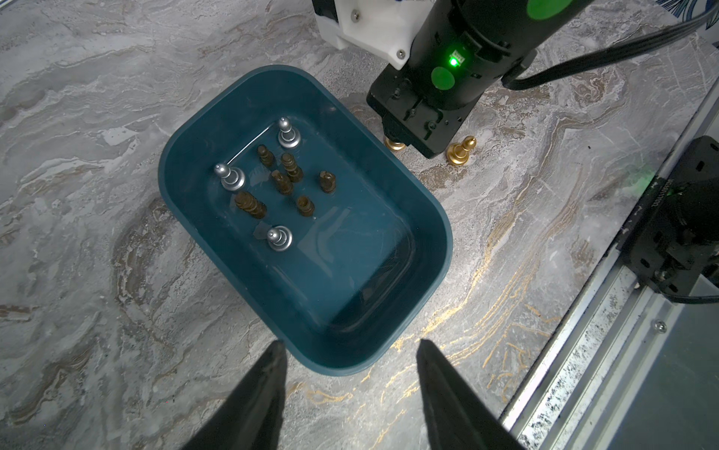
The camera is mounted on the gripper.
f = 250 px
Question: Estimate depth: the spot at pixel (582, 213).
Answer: The photo places the spot at pixel (582, 213) at a depth of 0.288 metres.

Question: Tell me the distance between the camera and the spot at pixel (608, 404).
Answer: In camera coordinates, the spot at pixel (608, 404) has a depth of 0.246 metres.

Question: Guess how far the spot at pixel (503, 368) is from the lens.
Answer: Seen from the camera, the spot at pixel (503, 368) lies at a depth of 0.251 metres.

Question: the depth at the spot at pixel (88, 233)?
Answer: In camera coordinates, the spot at pixel (88, 233) has a depth of 0.255 metres.

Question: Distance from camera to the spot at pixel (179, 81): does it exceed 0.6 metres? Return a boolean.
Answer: false

